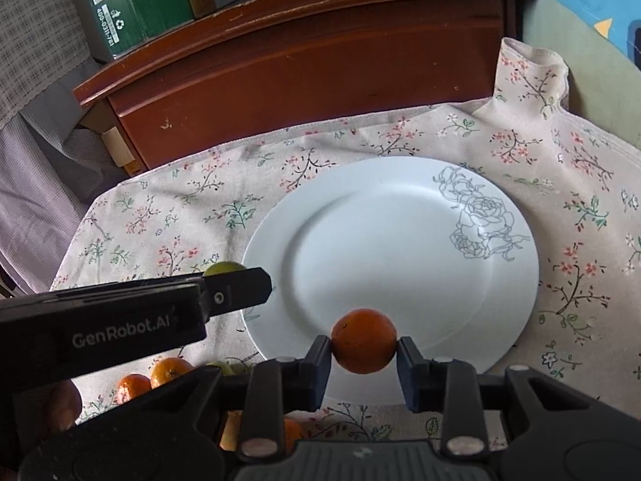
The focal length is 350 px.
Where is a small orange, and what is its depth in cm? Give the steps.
Pixel: (365, 339)
Endpoints: (364, 308), (364, 373)
Apparent size = 373 - 308 = 65 px
Real size ≈ 2.7 cm
Distance from the camera = focal length * real size / apparent size = 350 * 2.7 / 65 = 14.5 cm
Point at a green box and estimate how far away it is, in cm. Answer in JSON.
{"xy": [156, 1], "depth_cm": 21.1}
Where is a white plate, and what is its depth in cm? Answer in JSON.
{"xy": [420, 241], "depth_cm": 24.7}
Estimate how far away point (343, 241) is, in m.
0.259
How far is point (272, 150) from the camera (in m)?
0.348
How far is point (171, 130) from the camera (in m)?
0.337
